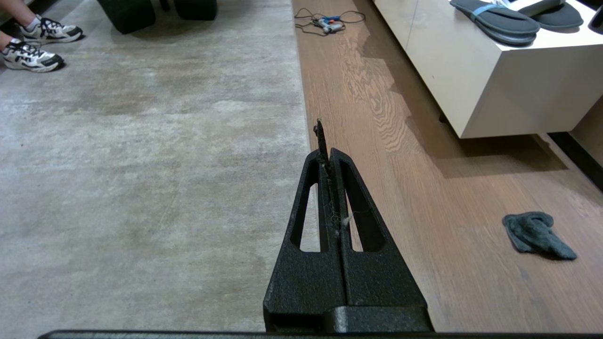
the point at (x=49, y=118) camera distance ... 47.9 inches.
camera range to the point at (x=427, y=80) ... 45.3 inches.
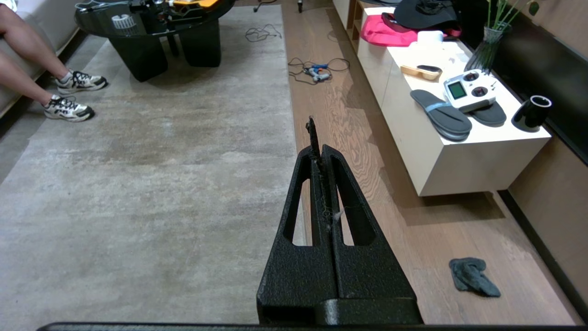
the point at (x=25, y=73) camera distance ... 61.3 inches.
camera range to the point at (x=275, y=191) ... 52.9 inches.
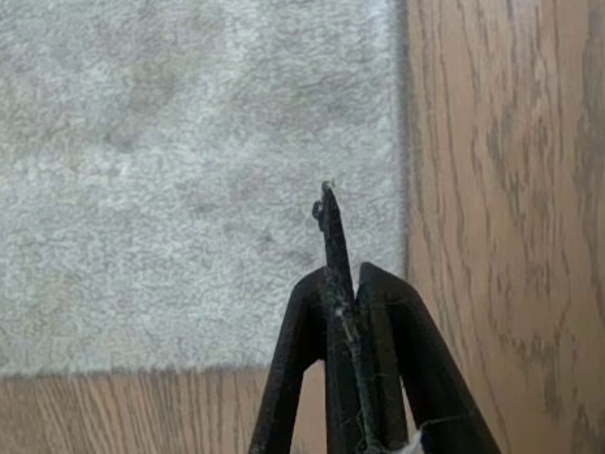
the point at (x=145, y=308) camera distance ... 18.6 inches.
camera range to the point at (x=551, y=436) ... 20.4 inches.
